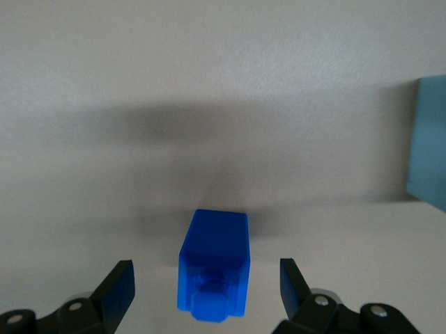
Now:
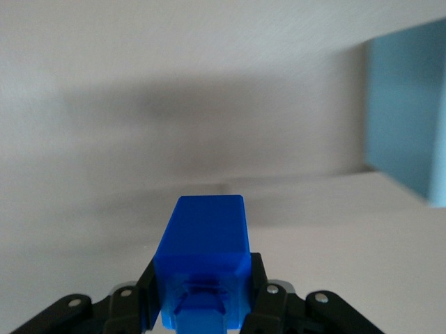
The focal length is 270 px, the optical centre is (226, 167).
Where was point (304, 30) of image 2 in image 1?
[361, 64]
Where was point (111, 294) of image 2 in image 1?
on the gripper
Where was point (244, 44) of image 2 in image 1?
[304, 73]
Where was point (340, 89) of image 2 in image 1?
[389, 121]
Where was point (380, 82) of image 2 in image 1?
[433, 118]
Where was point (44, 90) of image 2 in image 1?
[107, 98]
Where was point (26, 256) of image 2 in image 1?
[58, 260]
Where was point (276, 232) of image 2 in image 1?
[313, 254]
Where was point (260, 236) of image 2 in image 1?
[298, 257]
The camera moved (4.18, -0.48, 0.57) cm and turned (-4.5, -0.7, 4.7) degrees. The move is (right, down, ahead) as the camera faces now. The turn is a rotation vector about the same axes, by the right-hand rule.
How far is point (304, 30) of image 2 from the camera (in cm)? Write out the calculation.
Match in image 1: (361, 64)
Lens distortion: small
Corrected for the turn = (361, 64) rotated by (4.5, 0.7, -4.7) degrees = (360, 27)
Shift in x = 360 - 304 = 56 px
Pixels from centre = 360 - 226 = 134 px
Depth = (focal length * move right - pixels from centre * move ahead) / shift = (270 * 4.18 - 134 * 0.57) / 56 = (1128.6 - 76.38) / 56 = 1052.22 / 56 = 18.8 cm
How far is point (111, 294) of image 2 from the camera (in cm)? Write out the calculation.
Match in image 1: it moves with the camera, so can't triangulate
Depth ~ 10.4 cm
